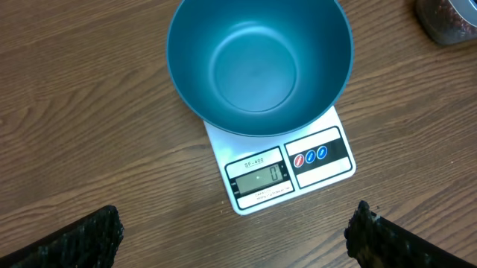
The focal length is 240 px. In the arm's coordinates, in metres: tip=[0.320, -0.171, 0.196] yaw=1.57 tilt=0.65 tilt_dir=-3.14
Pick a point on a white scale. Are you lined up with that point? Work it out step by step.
White scale: at (276, 167)
Going straight down, the gripper lands at: (238, 195)
Offset right in the picture ≈ 0.043 m
Offset up in the picture ≈ 0.032 m
Picture right, in the arm's axes = (cos(yaw), sin(yaw)) = (cos(1.57), sin(1.57)) = (0.001, 1.000)
Picture up, in the arm's axes = (-sin(yaw), cos(yaw)) = (-1.000, 0.001)
Move = offset right × picture right + offset up × picture up = 0.043 × (0.001, 1.000) + 0.032 × (-1.000, 0.001) = (-0.032, 0.043) m
Target = tip + move = (0.320, -0.171) + (-0.032, 0.043) = (0.288, -0.128) m
Distance to move = √((-0.032)² + 0.043²) = 0.054 m
Lined up (within 0.02 m)? 0.054 ≥ 0.02, so no
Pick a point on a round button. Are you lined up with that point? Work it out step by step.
Round button: at (322, 151)
Going straight down, the gripper lands at: (238, 195)
Offset right in the picture ≈ 0.098 m
Offset up in the picture ≈ 0.052 m
Picture right, in the arm's axes = (cos(yaw), sin(yaw)) = (cos(1.57), sin(1.57)) = (0.001, 1.000)
Picture up, in the arm's axes = (-sin(yaw), cos(yaw)) = (-1.000, 0.001)
Move = offset right × picture right + offset up × picture up = 0.098 × (0.001, 1.000) + 0.052 × (-1.000, 0.001) = (-0.052, 0.098) m
Target = tip + move = (0.320, -0.171) + (-0.052, 0.098) = (0.268, -0.073) m
Distance to move = √((-0.052)² + 0.098²) = 0.111 m
Lined up (within 0.02 m)? 0.111 ≥ 0.02, so no
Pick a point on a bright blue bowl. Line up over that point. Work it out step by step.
Bright blue bowl: at (261, 51)
Going straight down, the gripper lands at: (238, 195)
Offset right in the picture ≈ 0.025 m
Offset up in the picture ≈ 0.166 m
Picture right, in the arm's axes = (cos(yaw), sin(yaw)) = (cos(1.57), sin(1.57)) = (0.001, 1.000)
Picture up, in the arm's axes = (-sin(yaw), cos(yaw)) = (-1.000, 0.001)
Move = offset right × picture right + offset up × picture up = 0.025 × (0.001, 1.000) + 0.166 × (-1.000, 0.001) = (-0.166, 0.025) m
Target = tip + move = (0.320, -0.171) + (-0.166, 0.025) = (0.154, -0.146) m
Distance to move = √((-0.166)² + 0.025²) = 0.168 m
Already lined up (within 0.02 m)? 0.168 ≥ 0.02, so no
